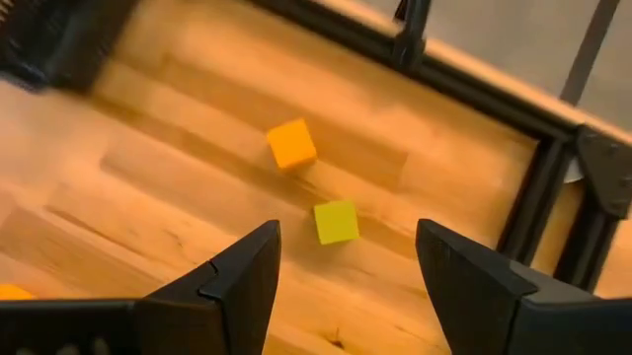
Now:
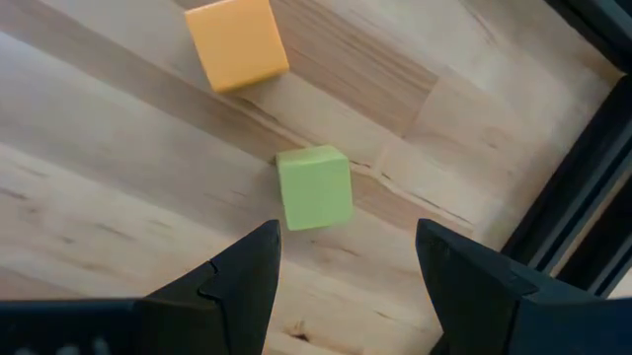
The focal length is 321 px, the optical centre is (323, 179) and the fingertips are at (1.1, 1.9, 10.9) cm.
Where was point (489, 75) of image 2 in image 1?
[441, 152]
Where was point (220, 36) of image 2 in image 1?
[284, 142]
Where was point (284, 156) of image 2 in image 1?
[317, 205]
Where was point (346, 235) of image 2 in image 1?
[363, 260]
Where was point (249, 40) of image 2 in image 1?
[297, 143]
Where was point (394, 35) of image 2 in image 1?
[376, 135]
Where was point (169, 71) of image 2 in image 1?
[256, 164]
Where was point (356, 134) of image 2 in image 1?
[362, 192]
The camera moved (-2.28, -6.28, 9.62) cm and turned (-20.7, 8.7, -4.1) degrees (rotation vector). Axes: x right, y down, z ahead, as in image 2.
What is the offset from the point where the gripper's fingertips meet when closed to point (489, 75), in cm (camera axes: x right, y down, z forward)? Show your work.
Same point in image 1: (441, 152)
Lens distortion: small
Without the rotation = (441, 152) rotated by (20.7, -8.7, 4.1) degrees = (402, 38)
Disparity in x = 402 - 489 = -87 px
Pixels from centre = 402 - 323 = 79 px
Depth = (focal length × move right - pixels from centre × move ahead) / disparity = (321 × (-2.28) - 79 × 9.62) / (-87) = (-731.88 - 759.98) / (-87) = -1491.86 / (-87) = 17.1 cm
Right of the camera = (x - centre x) × depth / focal length = (489 - 323) × 17.1 / 321 = 8.8 cm
Down from the camera = (y - centre y) × depth / focal length = (75 - 179) × 17.1 / 321 = -5.5 cm
Offset = (right, down, depth) - fingertips = (8.8, -5.5, 17.1) - (1.1, 1.9, 10.9) = (7.7, -7.4, 6.2) cm
If I closed now, would that point be between the fingertips? no
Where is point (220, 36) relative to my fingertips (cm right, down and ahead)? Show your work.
Same point in image 1: (284, 142)
Lens distortion: small, but the shift is too small to rely on once the turn is undone
Depth by eye ≈ 11.6 cm
Right of the camera = (x - centre x) × depth / focal length = (220 - 323) × 11.6 / 321 = -3.7 cm
Down from the camera = (y - centre y) × depth / focal length = (36 - 179) × 11.6 / 321 = -5.2 cm
Offset = (right, down, depth) - fingertips = (-3.7, -5.2, 11.6) - (1.1, 1.9, 10.9) = (-4.8, -7.1, 0.7) cm
If I closed now, would that point be between the fingertips? no
